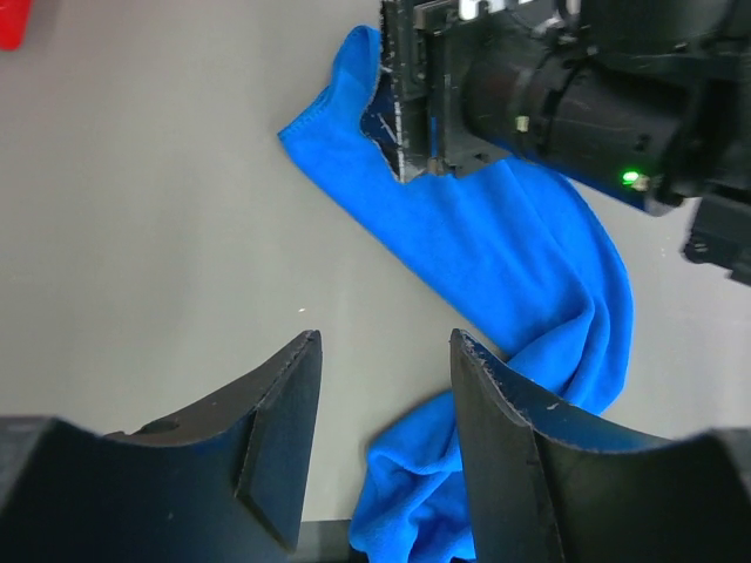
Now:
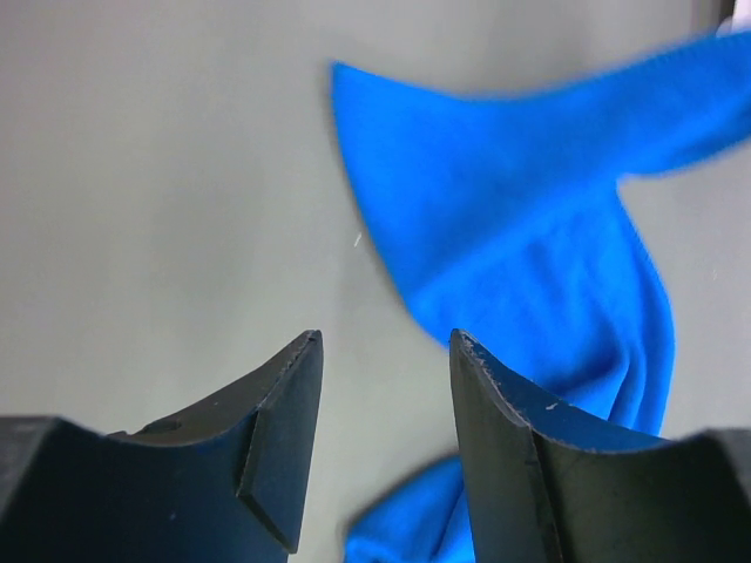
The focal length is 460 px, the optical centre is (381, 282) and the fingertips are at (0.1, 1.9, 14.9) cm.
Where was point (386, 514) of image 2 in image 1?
[400, 431]
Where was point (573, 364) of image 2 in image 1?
[548, 311]
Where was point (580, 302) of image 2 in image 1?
[549, 264]
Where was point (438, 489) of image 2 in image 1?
[443, 412]
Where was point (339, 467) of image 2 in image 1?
[361, 390]
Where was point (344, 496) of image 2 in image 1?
[365, 419]
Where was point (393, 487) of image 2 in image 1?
[406, 410]
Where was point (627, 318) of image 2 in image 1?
[591, 282]
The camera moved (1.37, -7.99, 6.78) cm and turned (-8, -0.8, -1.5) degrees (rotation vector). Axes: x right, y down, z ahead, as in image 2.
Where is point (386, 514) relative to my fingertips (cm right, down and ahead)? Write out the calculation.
Same point in image 1: (400, 431)
Lens distortion: small
Corrected for the turn = (400, 431) rotated by (8, 0.8, 1.5) degrees = (403, 363)
Shift in y = 363 − 514 = -151 px
Pixels from centre = 363 − 282 = 81 px
Depth = (focal length × move down − pixels from centre × move ahead) ÷ shift = (460 × (-7.99) − 81 × 6.78) ÷ (-151) = (-3675.4 − 549.18) ÷ (-151) = -4224.58 ÷ (-151) = 28.0 cm
Right of the camera ≈ 0.3 cm
Down from the camera ≈ 14.3 cm
Offset = (right, down, depth) − fingertips = (0.3, 14.3, 28.0) − (0.1, 1.9, 14.9) = (0.2, 12.4, 13.1) cm
Would the fingertips close on that exact spot? no
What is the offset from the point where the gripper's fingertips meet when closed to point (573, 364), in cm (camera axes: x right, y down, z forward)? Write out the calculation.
Same point in image 1: (548, 311)
Lens distortion: small
Corrected for the turn = (548, 311) rotated by (8, 0.8, 1.5) degrees = (555, 251)
Shift in y = 251 − 364 = -113 px
Pixels from centre = 251 − 282 = -31 px
Depth = (focal length × move down − pixels from centre × move ahead) ÷ shift = (460 × (-7.99) − (-31) × 6.78) ÷ (-113) = (-3675.4 − (-210.18)) ÷ (-113) = -3465.22 ÷ (-113) = 30.7 cm
Right of the camera = (x − centre x) × depth ÷ focal length = (573 − 381) × 30.7 ÷ 460 = 12.8 cm
Down from the camera = (y − centre y) × depth ÷ focal length = (364 − 282) × 30.7 ÷ 460 = 5.5 cm
Offset = (right, down, depth) − fingertips = (12.8, 5.5, 30.7) − (0.1, 1.9, 14.9) = (12.7, 3.6, 15.8) cm
Would the fingertips close on that exact spot? no
